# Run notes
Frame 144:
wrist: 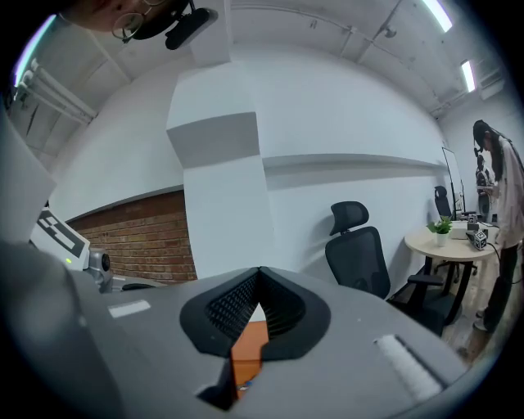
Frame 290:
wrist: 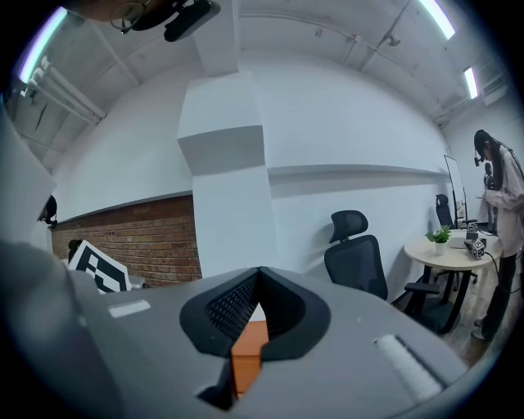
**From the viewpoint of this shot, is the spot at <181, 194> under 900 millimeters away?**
Yes.

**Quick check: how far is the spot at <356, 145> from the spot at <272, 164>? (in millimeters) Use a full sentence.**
The spot at <356, 145> and the spot at <272, 164> sit about 659 millimeters from each other.

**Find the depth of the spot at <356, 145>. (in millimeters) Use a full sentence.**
Measured from the camera, the spot at <356, 145> is 708 millimeters away.

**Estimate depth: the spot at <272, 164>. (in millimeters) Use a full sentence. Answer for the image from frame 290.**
The spot at <272, 164> has a depth from the camera of 659 millimeters.

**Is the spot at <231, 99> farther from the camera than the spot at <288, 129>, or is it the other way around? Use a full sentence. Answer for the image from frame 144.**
Comparing the spot at <288, 129> and the spot at <231, 99>, the more distant object is the spot at <288, 129>.

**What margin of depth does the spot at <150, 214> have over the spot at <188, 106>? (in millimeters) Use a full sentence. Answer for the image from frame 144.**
Behind the spot at <188, 106>, at a greater camera distance, sits the spot at <150, 214>, by 286 millimeters.

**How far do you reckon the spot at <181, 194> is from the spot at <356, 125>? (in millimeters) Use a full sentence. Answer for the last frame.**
The distance from the spot at <181, 194> to the spot at <356, 125> is 1383 millimeters.

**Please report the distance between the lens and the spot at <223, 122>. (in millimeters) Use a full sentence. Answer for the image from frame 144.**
The spot at <223, 122> appears at a camera distance of 452 millimeters.

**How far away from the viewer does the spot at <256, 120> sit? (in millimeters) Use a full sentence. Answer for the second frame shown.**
The spot at <256, 120> sits 495 millimeters from the camera.

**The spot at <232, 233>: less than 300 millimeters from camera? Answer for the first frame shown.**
No.

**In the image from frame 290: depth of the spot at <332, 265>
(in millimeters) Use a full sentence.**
The estimated depth of the spot at <332, 265> from the camera is 571 millimeters.

